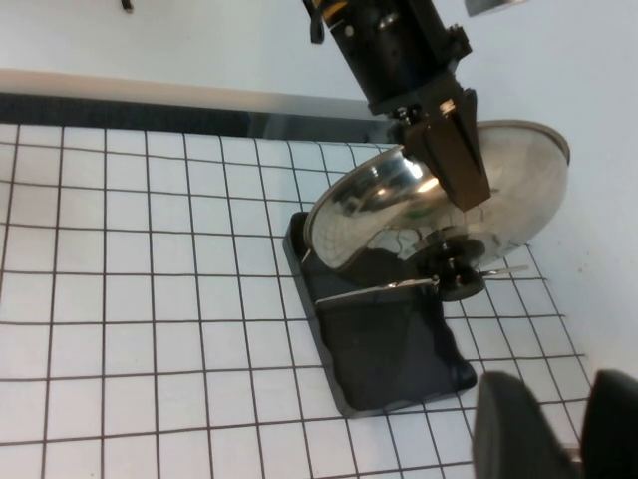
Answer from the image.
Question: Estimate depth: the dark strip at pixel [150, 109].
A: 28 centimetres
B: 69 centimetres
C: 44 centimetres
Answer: B

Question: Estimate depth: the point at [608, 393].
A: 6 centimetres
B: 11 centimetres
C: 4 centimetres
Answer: B

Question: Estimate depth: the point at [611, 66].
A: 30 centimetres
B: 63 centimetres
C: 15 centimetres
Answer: B

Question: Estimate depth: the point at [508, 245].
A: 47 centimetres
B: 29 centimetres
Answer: A

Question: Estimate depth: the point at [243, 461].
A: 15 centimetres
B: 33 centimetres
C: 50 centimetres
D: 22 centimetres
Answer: C

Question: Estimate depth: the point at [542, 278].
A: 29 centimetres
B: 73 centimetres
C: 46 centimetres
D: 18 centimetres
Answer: B

